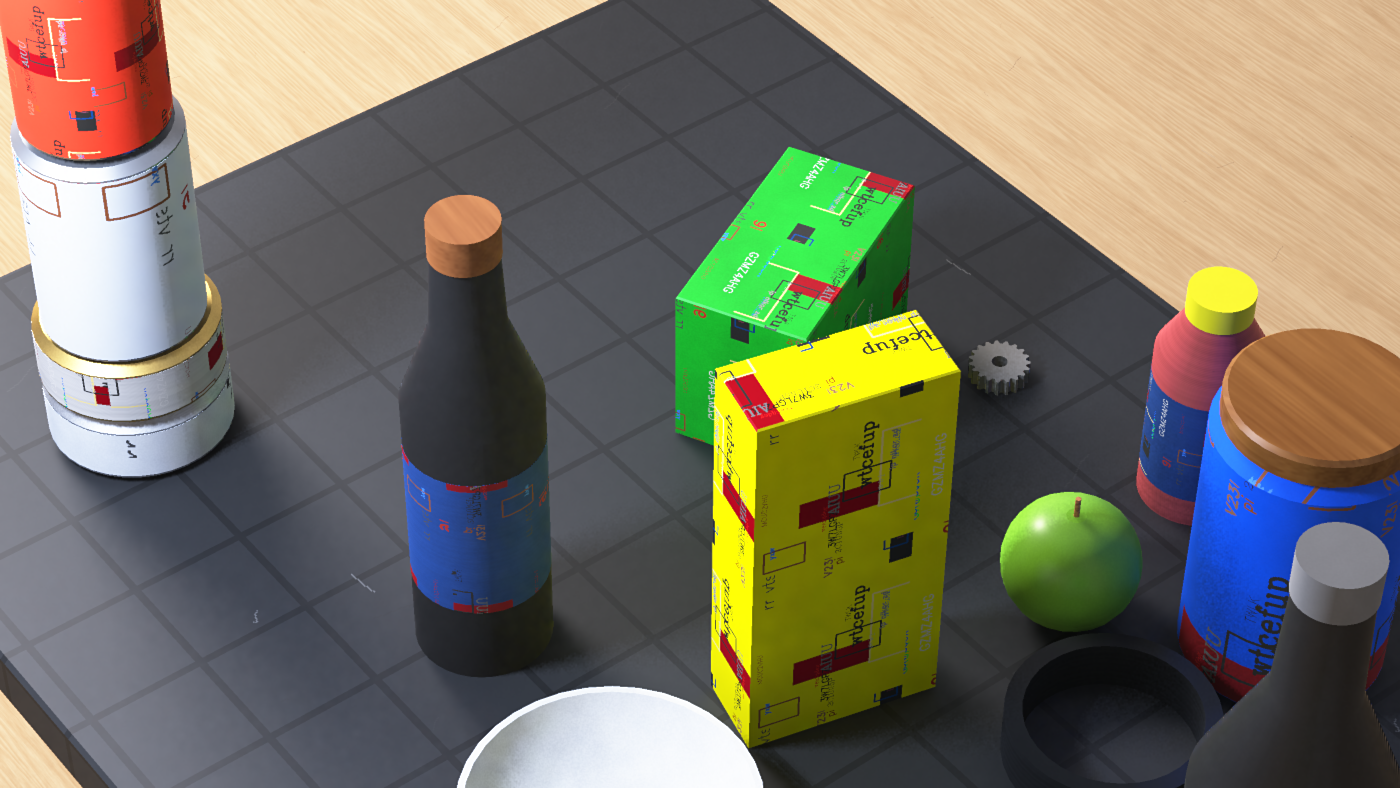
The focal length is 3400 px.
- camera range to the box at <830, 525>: 1.4 m.
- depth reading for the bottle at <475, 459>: 1.4 m.
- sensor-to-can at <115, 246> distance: 1.4 m.
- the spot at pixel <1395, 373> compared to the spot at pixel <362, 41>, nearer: The spot at pixel <1395, 373>.
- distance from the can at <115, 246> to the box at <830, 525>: 0.3 m.
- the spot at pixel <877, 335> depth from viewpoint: 1.3 m.
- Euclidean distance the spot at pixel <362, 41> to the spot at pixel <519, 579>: 1.6 m.
